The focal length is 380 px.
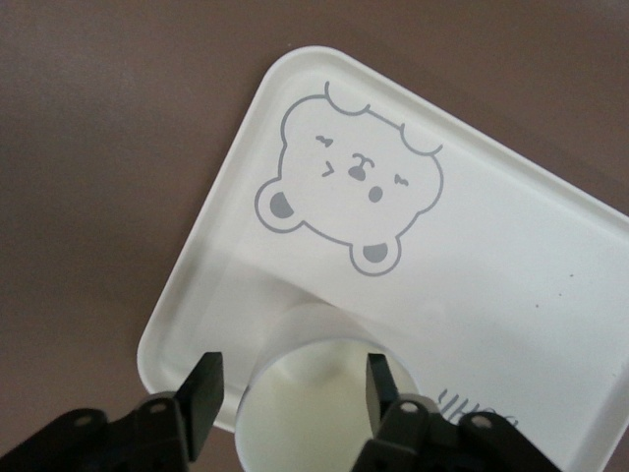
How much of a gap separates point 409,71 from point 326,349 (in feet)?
0.565

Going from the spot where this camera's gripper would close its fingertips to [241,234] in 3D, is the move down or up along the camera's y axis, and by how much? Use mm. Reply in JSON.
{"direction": "up", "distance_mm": 66}

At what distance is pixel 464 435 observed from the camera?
4.17 inches

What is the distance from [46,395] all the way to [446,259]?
0.829ft

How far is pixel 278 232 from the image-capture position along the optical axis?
22.3 centimetres

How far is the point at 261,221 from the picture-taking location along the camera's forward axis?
0.724 feet

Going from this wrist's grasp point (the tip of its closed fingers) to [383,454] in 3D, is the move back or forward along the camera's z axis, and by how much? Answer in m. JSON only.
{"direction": "back", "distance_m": 0.075}

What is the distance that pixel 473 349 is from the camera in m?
0.245

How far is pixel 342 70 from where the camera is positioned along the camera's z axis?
21.3cm

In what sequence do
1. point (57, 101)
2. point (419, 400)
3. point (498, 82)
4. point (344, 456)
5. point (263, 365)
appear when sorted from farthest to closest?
1. point (498, 82)
2. point (57, 101)
3. point (344, 456)
4. point (263, 365)
5. point (419, 400)

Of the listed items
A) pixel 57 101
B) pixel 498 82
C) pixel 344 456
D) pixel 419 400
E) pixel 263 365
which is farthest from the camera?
pixel 498 82

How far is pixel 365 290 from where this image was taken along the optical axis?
0.763 ft

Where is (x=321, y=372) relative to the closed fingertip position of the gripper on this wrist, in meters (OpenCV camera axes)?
(0.013, 0.017, 0.064)

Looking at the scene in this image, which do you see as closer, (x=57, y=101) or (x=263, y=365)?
(x=263, y=365)

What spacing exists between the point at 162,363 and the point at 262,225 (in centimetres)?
9.9

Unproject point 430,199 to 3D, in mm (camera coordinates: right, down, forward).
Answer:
(69, -25, 230)

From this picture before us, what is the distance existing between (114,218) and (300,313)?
11.9 centimetres

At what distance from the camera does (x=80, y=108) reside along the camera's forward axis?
0.207m

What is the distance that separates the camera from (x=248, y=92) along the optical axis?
0.708ft

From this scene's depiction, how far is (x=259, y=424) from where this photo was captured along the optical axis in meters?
0.166

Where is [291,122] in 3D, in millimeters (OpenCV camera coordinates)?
(-15, -67, 216)

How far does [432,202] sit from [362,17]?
115mm

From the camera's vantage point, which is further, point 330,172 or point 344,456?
point 330,172

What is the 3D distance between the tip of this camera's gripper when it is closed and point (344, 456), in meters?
0.043

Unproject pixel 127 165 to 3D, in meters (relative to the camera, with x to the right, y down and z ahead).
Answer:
(-0.107, -0.042, 0.213)

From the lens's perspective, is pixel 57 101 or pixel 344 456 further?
pixel 57 101

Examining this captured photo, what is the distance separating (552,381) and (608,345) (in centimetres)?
4.5
